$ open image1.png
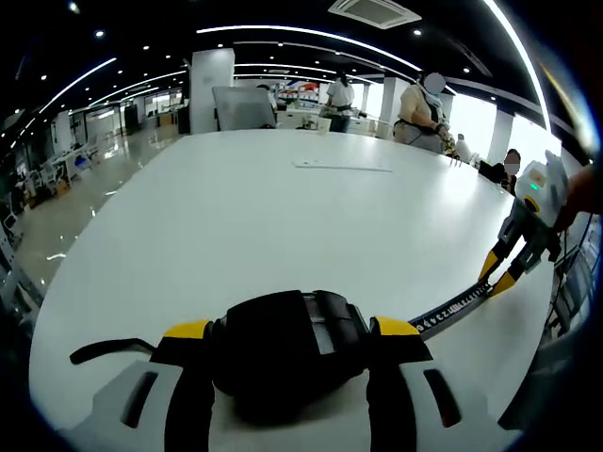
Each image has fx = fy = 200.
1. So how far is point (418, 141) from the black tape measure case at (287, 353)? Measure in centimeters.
159.1 centimetres.
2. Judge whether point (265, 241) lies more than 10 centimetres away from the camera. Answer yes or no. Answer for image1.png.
Yes.
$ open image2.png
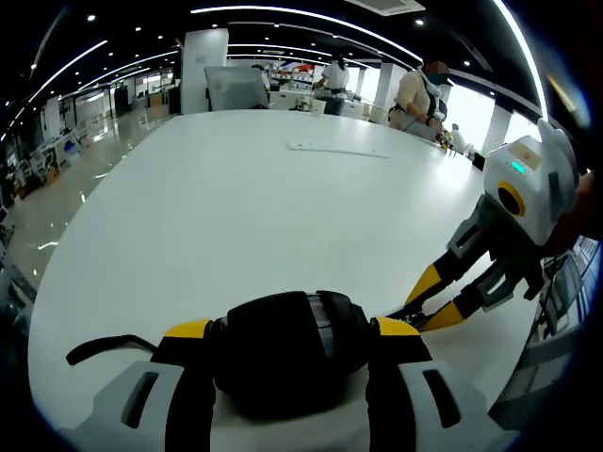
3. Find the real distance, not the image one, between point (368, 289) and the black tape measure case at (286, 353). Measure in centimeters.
15.0 centimetres.
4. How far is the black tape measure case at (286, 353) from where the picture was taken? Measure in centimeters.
6.3 centimetres.
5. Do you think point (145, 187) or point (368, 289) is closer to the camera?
Point (368, 289).
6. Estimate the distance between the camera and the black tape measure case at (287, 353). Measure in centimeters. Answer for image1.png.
6.3 centimetres.
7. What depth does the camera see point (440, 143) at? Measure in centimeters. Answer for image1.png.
113.7 centimetres.
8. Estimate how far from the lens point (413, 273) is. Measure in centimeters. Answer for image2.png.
21.2 centimetres.
